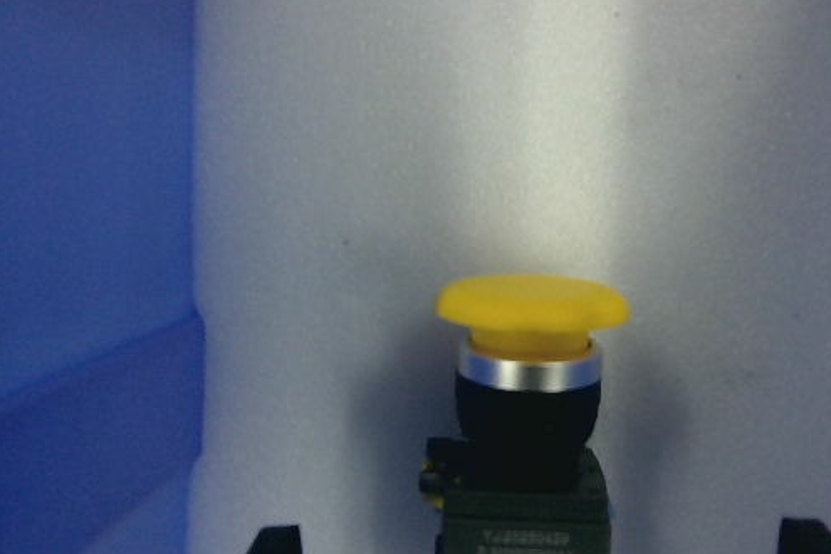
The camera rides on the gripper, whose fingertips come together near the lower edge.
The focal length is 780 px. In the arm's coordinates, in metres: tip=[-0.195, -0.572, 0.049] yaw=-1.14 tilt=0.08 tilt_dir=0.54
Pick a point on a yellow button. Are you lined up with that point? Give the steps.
Yellow button: at (526, 318)
Spot straight below the gripper: (537, 546)
Offset right in the picture: about -0.002 m
Offset up in the picture: about 0.048 m
Picture right, in the arm's axes = (cos(yaw), sin(yaw)) = (cos(-1.14), sin(-1.14)) = (0.418, -0.909)
Picture up, in the arm's axes = (-sin(yaw), cos(yaw)) = (0.909, 0.418)
Move = offset right * picture right + offset up * picture up = -0.002 * (0.418, -0.909) + 0.048 * (0.909, 0.418) = (0.043, 0.022) m
Goal = tip + move = (-0.195, -0.572) + (0.043, 0.022) = (-0.152, -0.550) m
Length of the move = sqrt(0.043^2 + 0.022^2) = 0.048 m
Lined up (within 0.02 m)? 0.048 >= 0.02, so no
